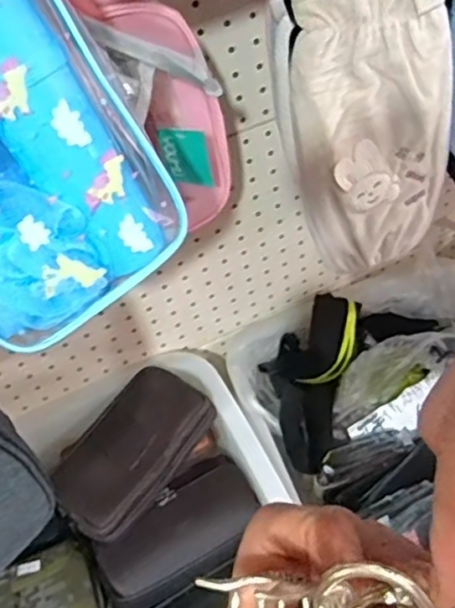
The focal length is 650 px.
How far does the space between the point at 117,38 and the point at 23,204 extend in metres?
0.131

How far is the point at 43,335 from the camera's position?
14.93 inches

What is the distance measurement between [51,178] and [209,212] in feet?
0.753

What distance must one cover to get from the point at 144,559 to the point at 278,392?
0.238m

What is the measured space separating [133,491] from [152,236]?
39.4 centimetres

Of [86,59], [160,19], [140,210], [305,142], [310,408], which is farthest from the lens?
[310,408]

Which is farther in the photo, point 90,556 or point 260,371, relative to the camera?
point 260,371

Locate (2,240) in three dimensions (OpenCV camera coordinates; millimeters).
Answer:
(-116, -33, 347)

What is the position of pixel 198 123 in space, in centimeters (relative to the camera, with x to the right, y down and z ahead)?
(-2.2, -13.9, 50.0)

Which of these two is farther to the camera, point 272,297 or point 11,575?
point 272,297

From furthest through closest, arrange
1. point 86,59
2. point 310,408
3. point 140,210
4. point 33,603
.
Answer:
1. point 310,408
2. point 33,603
3. point 140,210
4. point 86,59

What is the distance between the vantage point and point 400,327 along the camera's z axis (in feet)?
2.656

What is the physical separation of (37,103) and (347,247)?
13.05 inches

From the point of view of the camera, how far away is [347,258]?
1.958ft

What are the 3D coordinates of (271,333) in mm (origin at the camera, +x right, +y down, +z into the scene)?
(57, 37, 838)

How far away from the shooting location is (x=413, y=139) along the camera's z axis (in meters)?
0.534

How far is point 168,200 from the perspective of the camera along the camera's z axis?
0.385m

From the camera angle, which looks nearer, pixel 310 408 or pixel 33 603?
pixel 33 603

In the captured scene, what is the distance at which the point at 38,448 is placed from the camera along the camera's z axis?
788 mm

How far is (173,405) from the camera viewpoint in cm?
74.7

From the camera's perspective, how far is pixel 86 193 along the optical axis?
14.07 inches

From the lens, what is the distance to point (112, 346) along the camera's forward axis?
0.771m

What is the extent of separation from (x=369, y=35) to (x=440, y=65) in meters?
0.069
